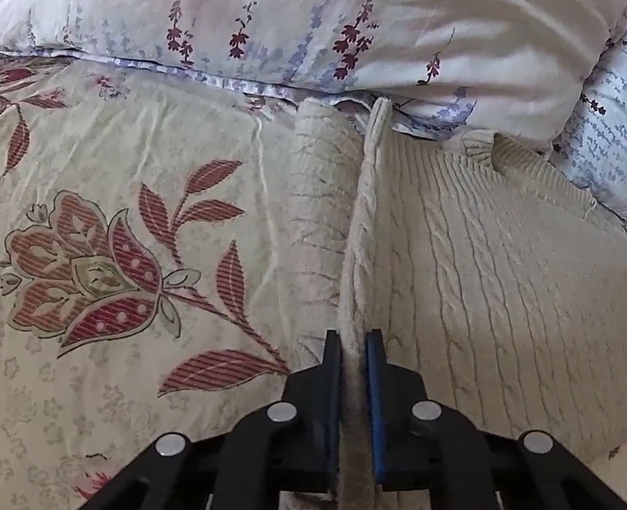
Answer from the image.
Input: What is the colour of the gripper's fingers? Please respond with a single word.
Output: Black
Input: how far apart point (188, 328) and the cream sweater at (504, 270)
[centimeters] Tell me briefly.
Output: About 16.1 centimetres apart.
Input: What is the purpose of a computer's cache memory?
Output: Cache memory stores frequently used data so that the processor can access it more quickly.
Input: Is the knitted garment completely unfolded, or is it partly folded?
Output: Partly folded
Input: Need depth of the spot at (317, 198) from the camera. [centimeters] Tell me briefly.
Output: 16.7 centimetres from the camera.
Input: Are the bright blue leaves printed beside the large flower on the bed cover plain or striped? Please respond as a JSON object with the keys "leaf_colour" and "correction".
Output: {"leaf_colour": "red", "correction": "The leaves beside the large flower are red rather than bright blue, and they have a striped texture."}
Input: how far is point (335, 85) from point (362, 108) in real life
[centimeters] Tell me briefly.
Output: Looks like 4.0 centimetres.
